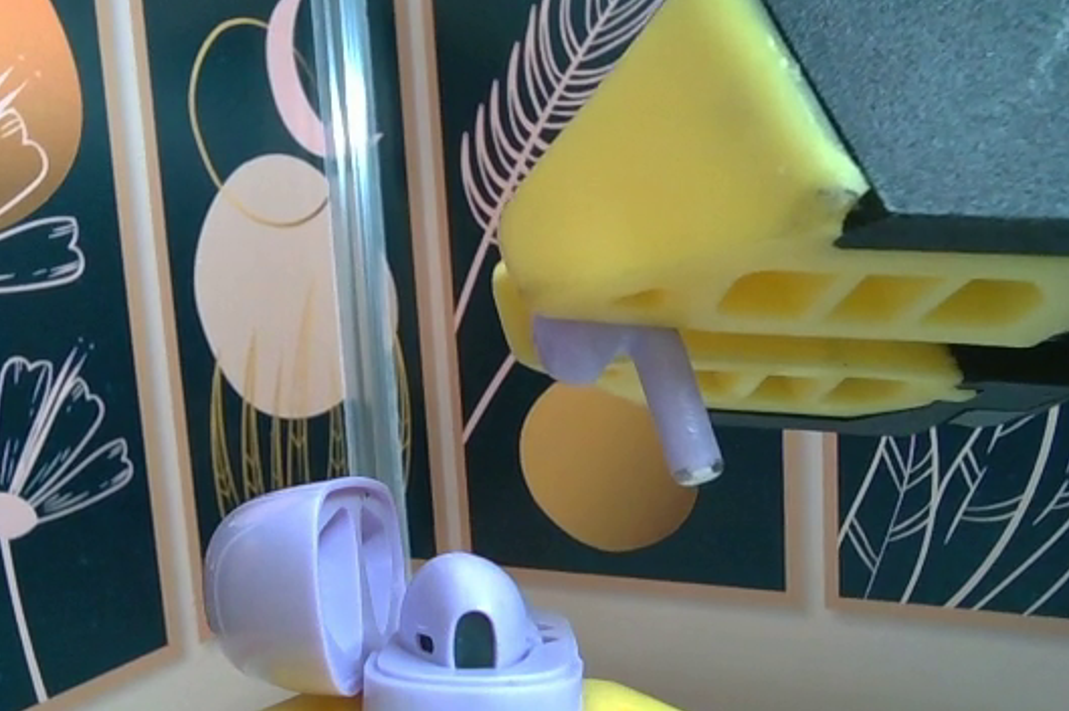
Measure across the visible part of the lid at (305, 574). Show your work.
Real size ≈ 1.9 cm
Edges: (305, 485), (305, 691)
Size in pixels = 691 - 485 = 206 px
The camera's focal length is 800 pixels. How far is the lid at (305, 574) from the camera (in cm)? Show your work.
Depth = focal length · real size / size in pixels = 800 · 1.9 / 206 = 7.4 cm
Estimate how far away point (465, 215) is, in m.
0.782
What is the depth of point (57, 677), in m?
0.560
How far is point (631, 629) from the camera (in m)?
0.753
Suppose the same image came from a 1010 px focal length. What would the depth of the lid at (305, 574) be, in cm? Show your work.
Depth = focal length · real size / size in pixels = 1010 · 1.9 / 206 = 9.3 cm
